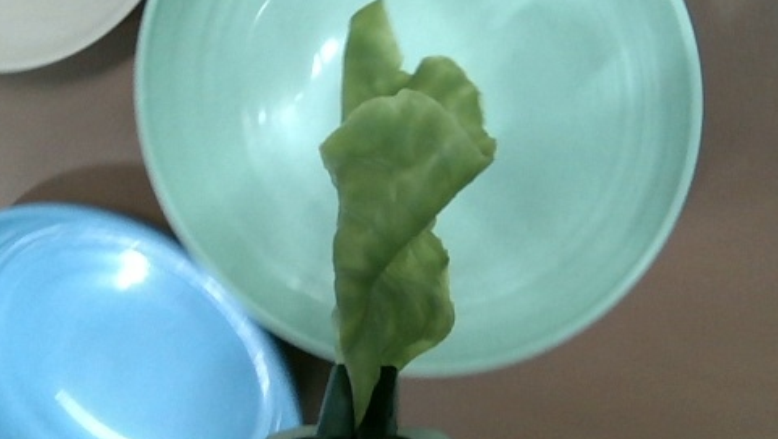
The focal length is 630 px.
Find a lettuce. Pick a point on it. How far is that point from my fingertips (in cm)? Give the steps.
Where the fingertips would meet: at (365, 396), depth ≈ 16.4 cm
Lettuce: at (411, 141), depth ≈ 13.7 cm
Forward = object depth − fingertip depth = 13.7 − 16.4 = -2.7 cm
Right of the fingertips ≈ 1.2 cm
Down from the fingertips ≈ -6.5 cm
Total distance = √(forward² + right² + down²) = √((-2.7)² + 1.2² + (-6.5)²) = 7.1 cm
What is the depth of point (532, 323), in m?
0.238
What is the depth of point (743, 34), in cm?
21.5
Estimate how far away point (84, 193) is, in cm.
28.6
